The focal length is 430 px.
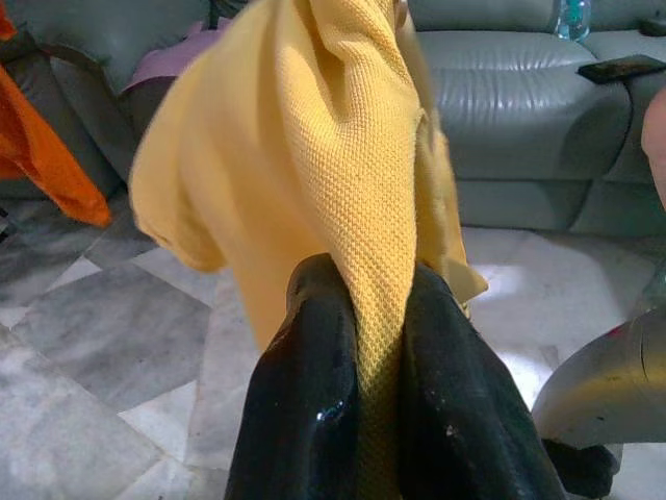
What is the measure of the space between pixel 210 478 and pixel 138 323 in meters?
0.40

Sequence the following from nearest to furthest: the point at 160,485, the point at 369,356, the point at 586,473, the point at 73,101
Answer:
the point at 369,356, the point at 586,473, the point at 160,485, the point at 73,101

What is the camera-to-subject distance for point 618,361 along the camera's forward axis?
33.5 centimetres

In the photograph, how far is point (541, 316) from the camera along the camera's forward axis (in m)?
0.95

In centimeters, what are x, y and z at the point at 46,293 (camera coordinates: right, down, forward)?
(-72.8, 11.3, 105.9)

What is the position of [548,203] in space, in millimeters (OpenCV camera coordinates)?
(515, -107, 1010)

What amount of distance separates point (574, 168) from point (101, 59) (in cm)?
102.8

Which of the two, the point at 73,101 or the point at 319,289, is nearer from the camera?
the point at 319,289

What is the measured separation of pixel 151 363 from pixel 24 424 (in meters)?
0.25

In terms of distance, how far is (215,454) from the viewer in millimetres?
790

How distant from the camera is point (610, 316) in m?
0.93

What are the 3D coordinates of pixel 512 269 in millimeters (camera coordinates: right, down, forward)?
(444, 52, 1051)

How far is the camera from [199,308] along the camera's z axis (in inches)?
39.36

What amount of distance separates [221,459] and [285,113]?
0.83 m

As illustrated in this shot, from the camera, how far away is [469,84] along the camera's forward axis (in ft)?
2.92

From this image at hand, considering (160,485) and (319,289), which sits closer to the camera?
(319,289)

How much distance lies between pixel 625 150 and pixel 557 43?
0.37m

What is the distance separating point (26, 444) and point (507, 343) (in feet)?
3.24

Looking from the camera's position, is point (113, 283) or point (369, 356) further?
point (113, 283)

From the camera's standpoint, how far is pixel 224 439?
80.9cm

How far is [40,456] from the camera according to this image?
0.80m

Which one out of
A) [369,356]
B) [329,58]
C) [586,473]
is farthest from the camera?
[586,473]

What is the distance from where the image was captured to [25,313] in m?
1.02
